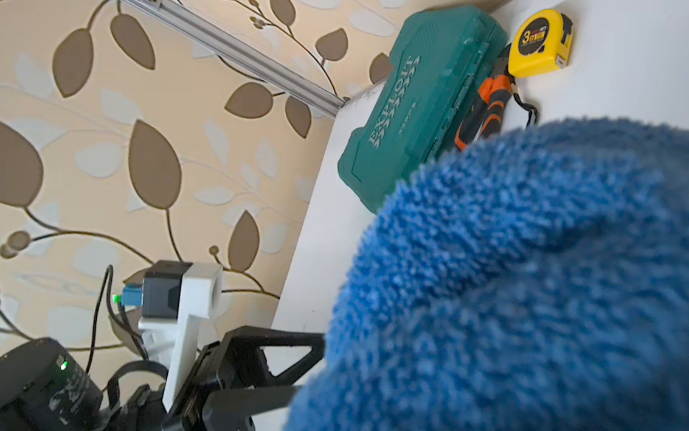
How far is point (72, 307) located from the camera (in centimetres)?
73.2

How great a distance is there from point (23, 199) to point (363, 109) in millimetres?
570

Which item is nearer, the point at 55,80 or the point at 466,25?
the point at 466,25

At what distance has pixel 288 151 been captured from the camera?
2.948 ft

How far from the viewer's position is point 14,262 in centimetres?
70.2

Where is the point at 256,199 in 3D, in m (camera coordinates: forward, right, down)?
(0.866, -0.174, -0.034)

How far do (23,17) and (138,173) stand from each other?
28.5 cm

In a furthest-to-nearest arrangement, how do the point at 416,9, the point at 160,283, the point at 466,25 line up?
the point at 416,9, the point at 466,25, the point at 160,283

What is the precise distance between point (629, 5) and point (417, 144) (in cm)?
21.8

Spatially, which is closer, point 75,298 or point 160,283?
point 160,283

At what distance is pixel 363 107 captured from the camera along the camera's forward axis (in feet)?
2.44

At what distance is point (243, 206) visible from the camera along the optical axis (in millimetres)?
855

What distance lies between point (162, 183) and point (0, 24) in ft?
1.08

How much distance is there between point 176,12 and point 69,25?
0.568ft

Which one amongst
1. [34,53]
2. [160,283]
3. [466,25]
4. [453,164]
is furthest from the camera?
[34,53]

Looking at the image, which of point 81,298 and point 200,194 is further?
point 200,194

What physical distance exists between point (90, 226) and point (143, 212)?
0.268ft

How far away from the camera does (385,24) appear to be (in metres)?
0.61

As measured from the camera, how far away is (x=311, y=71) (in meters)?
0.81

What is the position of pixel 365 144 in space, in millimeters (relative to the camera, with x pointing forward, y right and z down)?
(538, 31, -89)

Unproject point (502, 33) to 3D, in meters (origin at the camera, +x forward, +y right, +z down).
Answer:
(0.419, 0.172, -0.184)

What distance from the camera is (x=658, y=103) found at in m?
0.26

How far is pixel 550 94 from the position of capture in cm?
35.3
